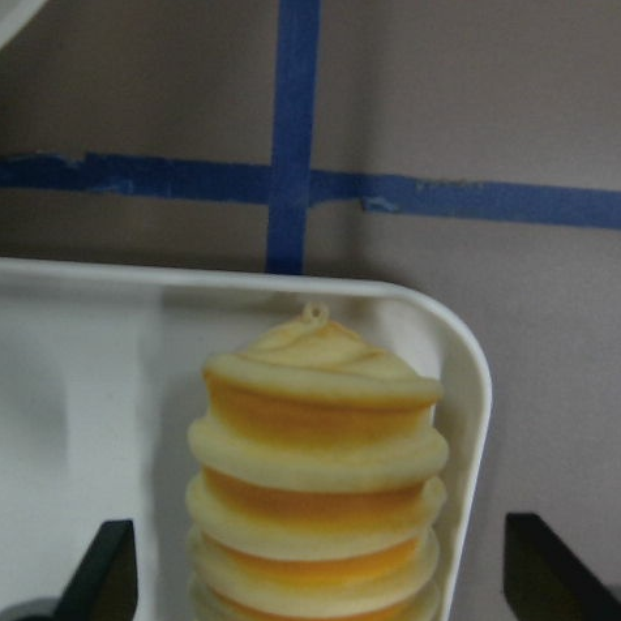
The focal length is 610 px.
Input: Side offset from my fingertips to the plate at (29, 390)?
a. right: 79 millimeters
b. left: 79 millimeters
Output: b
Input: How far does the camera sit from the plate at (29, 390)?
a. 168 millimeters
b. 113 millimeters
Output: a
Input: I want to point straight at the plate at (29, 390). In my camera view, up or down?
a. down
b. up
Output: b
